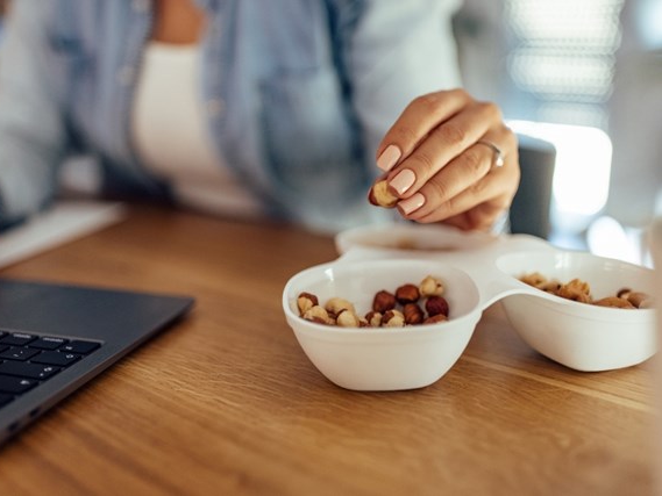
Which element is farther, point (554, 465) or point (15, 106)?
point (15, 106)

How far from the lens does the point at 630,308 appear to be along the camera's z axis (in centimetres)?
41

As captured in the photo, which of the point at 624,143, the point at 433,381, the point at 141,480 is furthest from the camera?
the point at 624,143

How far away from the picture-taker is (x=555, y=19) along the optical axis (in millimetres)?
2481

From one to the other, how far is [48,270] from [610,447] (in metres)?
0.52

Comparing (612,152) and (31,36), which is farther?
(612,152)

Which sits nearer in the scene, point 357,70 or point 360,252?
point 360,252

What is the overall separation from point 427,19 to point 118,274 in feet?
1.48

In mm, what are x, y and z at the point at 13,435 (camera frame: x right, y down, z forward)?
(-164, 97, 363)

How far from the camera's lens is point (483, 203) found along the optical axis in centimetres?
56

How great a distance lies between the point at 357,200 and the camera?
39.3 inches

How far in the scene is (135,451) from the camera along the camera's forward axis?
35cm

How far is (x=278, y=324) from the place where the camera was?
1.68 ft

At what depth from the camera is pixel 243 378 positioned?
0.43m

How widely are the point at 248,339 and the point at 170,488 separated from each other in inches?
6.8

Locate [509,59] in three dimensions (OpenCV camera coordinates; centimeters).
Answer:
(66, -70, 264)

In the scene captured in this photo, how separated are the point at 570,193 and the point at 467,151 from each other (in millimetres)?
2216

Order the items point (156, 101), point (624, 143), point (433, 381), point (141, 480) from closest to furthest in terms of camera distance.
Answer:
point (141, 480) → point (433, 381) → point (156, 101) → point (624, 143)

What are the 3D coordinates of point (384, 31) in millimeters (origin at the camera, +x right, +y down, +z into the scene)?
(60, -244, 799)

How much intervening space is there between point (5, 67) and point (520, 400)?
0.89 m

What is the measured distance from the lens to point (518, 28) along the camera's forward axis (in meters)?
2.59

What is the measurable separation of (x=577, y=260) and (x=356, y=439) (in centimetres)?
21

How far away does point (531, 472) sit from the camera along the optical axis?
0.33 meters
